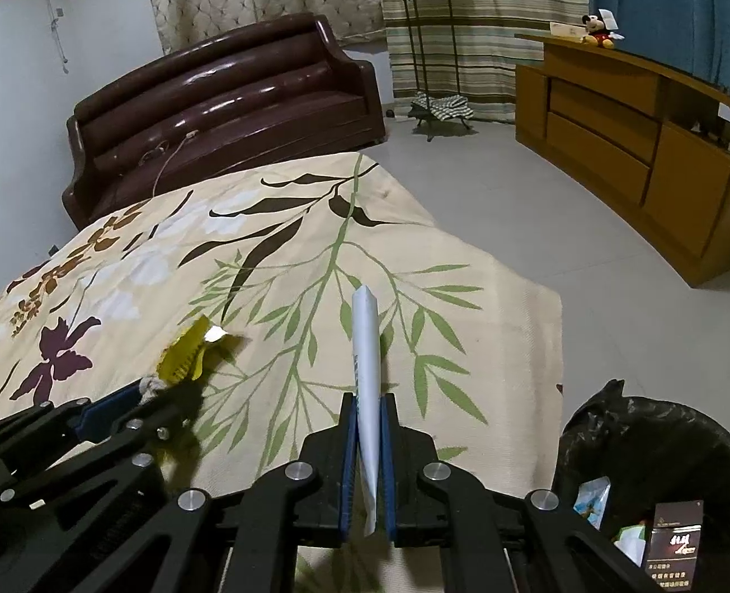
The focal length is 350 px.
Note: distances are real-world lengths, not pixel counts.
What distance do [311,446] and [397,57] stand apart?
8.520 feet

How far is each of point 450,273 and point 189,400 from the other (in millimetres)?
149

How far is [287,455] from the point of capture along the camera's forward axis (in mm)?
126

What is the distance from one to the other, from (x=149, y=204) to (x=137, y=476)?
0.481 meters

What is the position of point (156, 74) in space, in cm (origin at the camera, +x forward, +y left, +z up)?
(156.0, 132.4, 144.7)

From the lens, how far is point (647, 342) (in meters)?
0.735

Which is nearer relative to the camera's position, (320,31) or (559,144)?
(559,144)

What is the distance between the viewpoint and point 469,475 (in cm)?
7.1

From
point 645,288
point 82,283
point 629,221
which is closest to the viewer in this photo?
point 82,283

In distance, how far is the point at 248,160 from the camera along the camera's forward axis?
1659mm

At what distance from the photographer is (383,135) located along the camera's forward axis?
76.67 inches

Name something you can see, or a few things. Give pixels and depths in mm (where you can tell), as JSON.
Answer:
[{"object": "white rolled paper", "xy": [367, 349], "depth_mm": 124}, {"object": "wrapper", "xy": [185, 355], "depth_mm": 158}, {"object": "dark cigarette pack", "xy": [674, 541]}]

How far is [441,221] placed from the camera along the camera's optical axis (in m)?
1.277

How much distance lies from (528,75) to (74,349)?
1996mm

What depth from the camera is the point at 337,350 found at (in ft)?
0.526

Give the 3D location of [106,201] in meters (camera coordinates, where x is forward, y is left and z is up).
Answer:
(1.454, 1.415, 0.552)

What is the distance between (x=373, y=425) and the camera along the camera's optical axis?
102 millimetres

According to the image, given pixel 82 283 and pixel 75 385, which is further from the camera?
pixel 82 283
